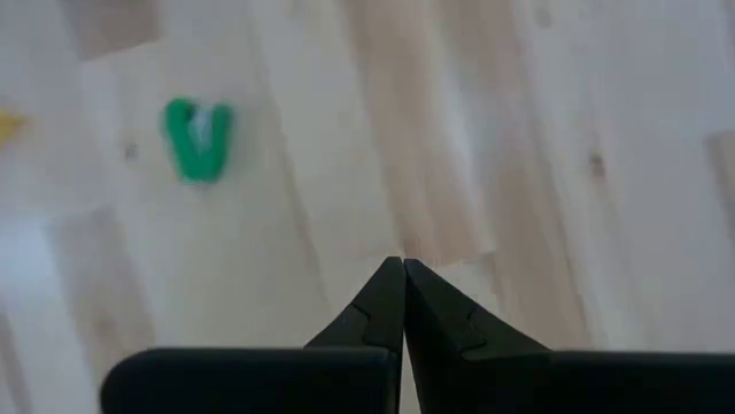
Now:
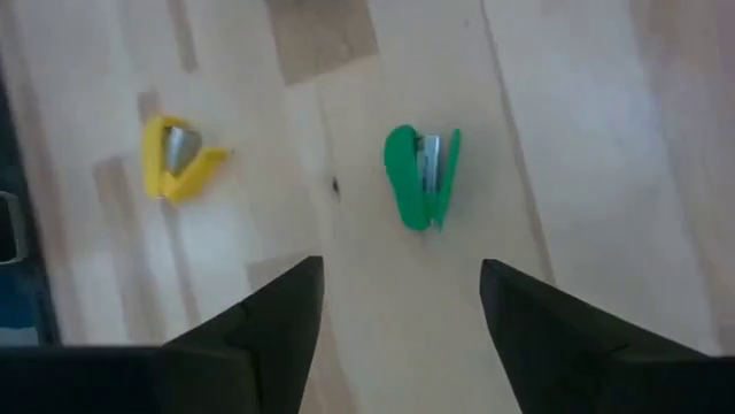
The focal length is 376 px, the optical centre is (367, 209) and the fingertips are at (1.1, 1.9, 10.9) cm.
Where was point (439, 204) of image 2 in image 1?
[207, 162]
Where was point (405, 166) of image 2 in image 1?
[178, 131]
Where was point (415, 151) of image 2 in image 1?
[186, 120]
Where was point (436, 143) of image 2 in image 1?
[209, 115]
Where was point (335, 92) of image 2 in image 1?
[125, 69]
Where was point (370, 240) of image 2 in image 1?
[159, 196]
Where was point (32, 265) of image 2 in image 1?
out of view
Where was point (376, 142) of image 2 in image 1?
[158, 110]
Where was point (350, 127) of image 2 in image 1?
[139, 99]
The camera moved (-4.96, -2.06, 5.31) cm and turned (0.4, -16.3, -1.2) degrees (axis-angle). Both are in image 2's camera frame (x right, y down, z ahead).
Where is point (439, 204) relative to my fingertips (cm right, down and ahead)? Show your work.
Match in image 1: (207, 162)
Lens distortion: small
Without the rotation = (207, 162) rotated by (-0.4, 16.3, 1.2) degrees = (323, 166)
Parallax in x = 323 − 439 = -116 px
Pixels from centre = 323 − 367 = -44 px
Depth = (focal length × move right − pixels from centre × move ahead) / parallax = (376 × (-4.96) − (-44) × 5.31) / (-116) = (-1864.96 − (-233.64)) / (-116) = -1631.32 / (-116) = 14.1 cm
Right of the camera = (x − centre x) × depth / focal length = (439 − 367) × 14.1 / 376 = 2.7 cm
Down from the camera = (y − centre y) × depth / focal length = (204 − 209) × 14.1 / 376 = -0.2 cm
From the fingertips = (right, down, depth) − fingertips = (2.7, -0.2, 14.1) − (1.1, 1.9, 10.9) = (1.6, -2.1, 3.2) cm
Between the fingers? no
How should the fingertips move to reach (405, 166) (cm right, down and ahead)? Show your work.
Match in image 1: (178, 131)
Lens distortion: small
Without the rotation = (178, 131) rotated by (-0.4, 16.3, 1.2) degrees = (300, 138)
Parallax in x = 300 − 405 = -105 px
Pixels from centre = 300 − 367 = -67 px
Depth = (focal length × move right − pixels from centre × move ahead) / parallax = (376 × (-4.96) − (-67) × 5.31) / (-105) = (-1864.96 − (-355.77)) / (-105) = -1509.19 / (-105) = 14.4 cm
Right of the camera = (x − centre x) × depth / focal length = (405 − 367) × 14.4 / 376 = 1.5 cm
Down from the camera = (y − centre y) × depth / focal length = (166 − 209) × 14.4 / 376 = -1.6 cm
From the fingertips = (right, down, depth) − fingertips = (1.5, -1.6, 14.4) − (1.1, 1.9, 10.9) = (0.4, -3.5, 3.5) cm
Between the fingers? no
